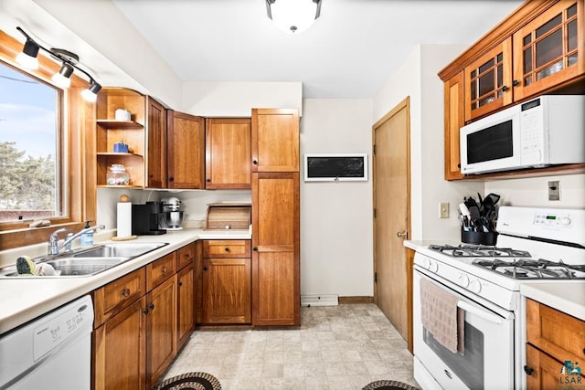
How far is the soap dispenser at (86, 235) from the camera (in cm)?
197.9
